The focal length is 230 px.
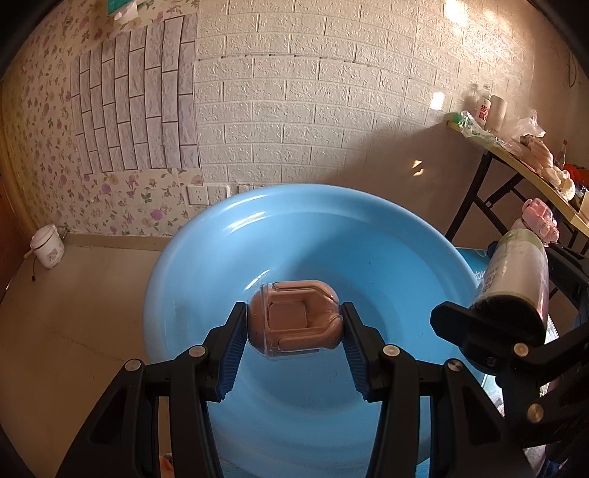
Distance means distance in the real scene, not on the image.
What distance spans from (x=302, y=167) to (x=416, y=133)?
444 millimetres

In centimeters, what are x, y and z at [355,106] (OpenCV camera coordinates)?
(19.6, -46.1, 60.4)

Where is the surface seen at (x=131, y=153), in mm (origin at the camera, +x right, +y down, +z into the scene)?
(-649, -385, 670)

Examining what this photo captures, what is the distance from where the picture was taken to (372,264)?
24.5 cm

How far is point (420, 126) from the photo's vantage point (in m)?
0.628

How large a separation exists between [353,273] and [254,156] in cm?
62.2

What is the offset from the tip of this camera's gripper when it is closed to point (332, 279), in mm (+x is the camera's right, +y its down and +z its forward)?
(45, 0, 131)

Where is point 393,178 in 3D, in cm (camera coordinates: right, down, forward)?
(38.0, -27.1, 78.1)

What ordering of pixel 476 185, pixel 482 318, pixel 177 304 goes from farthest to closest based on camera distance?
pixel 476 185 > pixel 177 304 > pixel 482 318

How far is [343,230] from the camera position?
25.2 centimetres

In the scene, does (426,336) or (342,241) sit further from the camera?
(342,241)

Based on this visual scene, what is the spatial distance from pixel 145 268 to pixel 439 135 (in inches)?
56.60

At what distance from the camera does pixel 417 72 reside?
0.490m

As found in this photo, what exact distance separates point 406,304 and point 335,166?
0.650 m

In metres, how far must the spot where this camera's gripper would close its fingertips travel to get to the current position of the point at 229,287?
0.100

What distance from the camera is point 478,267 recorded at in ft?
1.005

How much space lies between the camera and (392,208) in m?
0.224

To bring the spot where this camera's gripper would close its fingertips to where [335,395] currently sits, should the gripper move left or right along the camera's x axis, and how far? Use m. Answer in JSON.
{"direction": "right", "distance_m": 0.035}

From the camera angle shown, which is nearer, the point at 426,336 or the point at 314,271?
the point at 426,336

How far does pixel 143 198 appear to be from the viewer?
0.820 metres

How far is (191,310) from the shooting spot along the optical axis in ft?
0.470

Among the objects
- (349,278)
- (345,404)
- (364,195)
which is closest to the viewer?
(345,404)

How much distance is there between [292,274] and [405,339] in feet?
0.473

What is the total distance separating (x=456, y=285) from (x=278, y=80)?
2.295ft

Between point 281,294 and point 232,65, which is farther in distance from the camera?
point 232,65

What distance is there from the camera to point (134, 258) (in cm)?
99.6

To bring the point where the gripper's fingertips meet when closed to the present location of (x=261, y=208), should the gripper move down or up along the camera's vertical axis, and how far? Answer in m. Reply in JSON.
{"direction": "up", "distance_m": 0.076}
